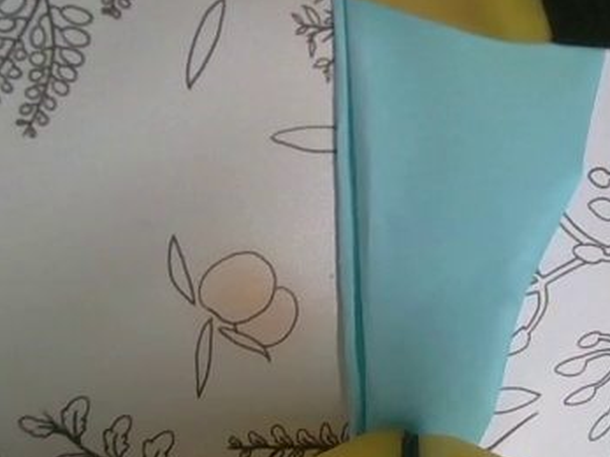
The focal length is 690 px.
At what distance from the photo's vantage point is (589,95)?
0.321ft

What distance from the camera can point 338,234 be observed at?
90 mm

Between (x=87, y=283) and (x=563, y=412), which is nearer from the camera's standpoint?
(x=87, y=283)

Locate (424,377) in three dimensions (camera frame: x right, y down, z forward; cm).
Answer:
(1.7, 2.1, 9.6)

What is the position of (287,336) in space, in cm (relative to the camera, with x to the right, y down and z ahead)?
(-0.2, 1.4, 8.9)

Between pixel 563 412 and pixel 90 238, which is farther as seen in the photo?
pixel 563 412

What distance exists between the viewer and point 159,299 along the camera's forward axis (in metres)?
0.09

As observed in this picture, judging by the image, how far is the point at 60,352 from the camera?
8.2cm

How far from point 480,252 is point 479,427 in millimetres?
27

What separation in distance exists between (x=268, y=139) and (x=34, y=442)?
0.04 metres

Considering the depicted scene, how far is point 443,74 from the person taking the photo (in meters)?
0.09

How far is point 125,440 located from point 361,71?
54 millimetres

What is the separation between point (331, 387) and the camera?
3.63 inches

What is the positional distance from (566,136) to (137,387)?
0.223 feet

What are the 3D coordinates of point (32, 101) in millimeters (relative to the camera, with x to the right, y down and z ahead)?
(-29, -14, 78)

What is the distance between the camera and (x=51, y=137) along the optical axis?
7.9 centimetres

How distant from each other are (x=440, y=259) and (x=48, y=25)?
56mm

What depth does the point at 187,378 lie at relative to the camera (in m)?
0.09

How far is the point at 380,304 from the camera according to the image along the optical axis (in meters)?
0.09
